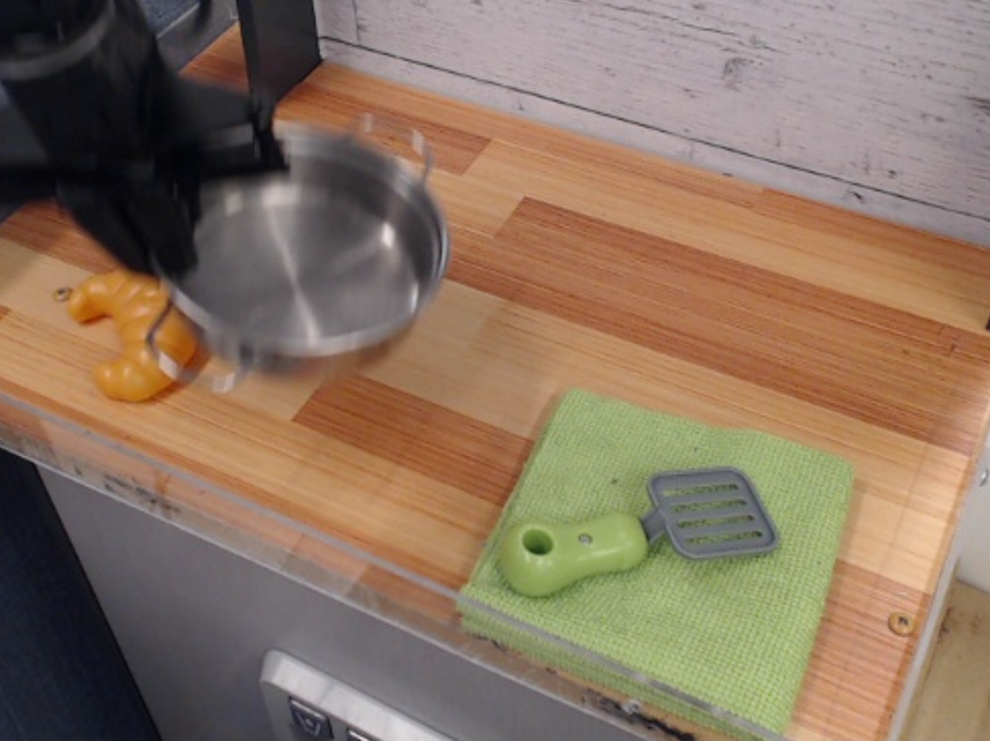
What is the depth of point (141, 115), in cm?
36.4
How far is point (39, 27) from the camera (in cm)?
32.1
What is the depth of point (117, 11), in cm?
35.4
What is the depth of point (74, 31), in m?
0.323
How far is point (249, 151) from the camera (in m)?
0.379
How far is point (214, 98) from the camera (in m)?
0.368
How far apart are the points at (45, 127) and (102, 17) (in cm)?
4.3
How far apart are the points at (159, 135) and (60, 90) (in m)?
0.032
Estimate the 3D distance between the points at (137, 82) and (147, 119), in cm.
1.1
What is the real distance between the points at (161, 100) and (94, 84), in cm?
3.2
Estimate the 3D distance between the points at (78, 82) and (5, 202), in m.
0.071
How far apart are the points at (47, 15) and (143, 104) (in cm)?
5.3
